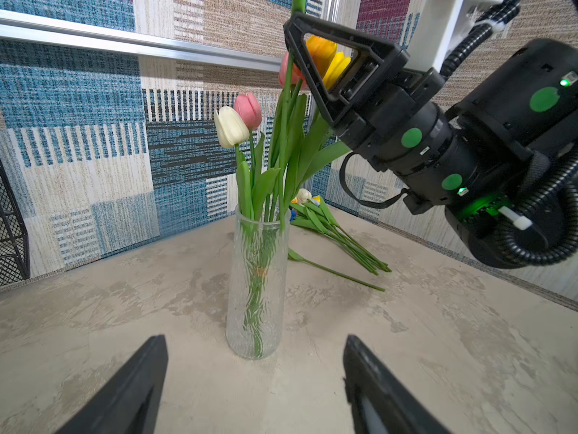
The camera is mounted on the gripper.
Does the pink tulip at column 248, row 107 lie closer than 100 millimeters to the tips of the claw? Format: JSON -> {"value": false}
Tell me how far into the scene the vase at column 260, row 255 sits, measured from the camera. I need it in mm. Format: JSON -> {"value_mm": 278}
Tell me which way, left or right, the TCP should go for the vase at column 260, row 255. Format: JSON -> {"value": "right"}
